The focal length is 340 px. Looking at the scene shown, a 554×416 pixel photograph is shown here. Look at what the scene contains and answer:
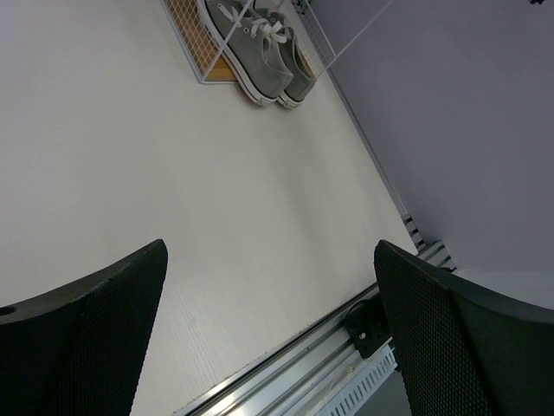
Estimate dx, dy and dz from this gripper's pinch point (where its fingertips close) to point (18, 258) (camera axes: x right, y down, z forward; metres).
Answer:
(-0.248, 0.029, 0.177)

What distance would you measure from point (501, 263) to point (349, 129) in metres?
0.435

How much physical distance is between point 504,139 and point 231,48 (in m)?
0.550

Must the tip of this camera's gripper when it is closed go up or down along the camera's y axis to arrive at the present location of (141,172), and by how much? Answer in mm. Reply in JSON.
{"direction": "up", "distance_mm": 66}

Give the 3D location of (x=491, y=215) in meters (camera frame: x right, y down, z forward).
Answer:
(0.452, 0.011, 0.713)

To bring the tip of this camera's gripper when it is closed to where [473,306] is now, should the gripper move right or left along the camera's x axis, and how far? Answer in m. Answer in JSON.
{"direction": "right", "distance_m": 0.049}

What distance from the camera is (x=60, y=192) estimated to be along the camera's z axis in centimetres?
37.0

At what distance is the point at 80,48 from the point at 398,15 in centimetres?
65.5

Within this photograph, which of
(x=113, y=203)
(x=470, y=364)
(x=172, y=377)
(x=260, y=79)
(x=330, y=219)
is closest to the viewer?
(x=470, y=364)

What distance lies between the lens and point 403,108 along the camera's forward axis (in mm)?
793

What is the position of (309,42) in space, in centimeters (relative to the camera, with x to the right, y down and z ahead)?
(7.6, -40.1, 81.2)

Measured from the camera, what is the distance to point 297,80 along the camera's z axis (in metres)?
0.605

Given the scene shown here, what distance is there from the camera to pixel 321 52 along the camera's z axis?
2.721ft

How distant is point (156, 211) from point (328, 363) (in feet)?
1.061

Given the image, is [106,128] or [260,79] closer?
[106,128]

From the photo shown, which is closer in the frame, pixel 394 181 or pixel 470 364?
pixel 470 364

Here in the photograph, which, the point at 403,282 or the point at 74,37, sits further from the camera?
the point at 74,37

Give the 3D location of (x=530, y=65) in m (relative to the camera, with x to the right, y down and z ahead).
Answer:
(0.459, -0.262, 0.611)

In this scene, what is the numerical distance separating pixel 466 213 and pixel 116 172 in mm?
700

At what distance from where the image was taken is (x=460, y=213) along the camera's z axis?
2.478 ft

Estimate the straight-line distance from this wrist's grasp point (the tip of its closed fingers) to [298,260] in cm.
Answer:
39.0

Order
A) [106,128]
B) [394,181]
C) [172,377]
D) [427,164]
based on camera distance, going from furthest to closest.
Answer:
1. [394,181]
2. [427,164]
3. [106,128]
4. [172,377]

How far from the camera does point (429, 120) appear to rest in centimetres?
75.7

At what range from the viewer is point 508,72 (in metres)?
0.636

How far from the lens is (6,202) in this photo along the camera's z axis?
338 millimetres

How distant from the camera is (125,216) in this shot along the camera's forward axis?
1.318ft

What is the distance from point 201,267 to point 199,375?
4.95 inches
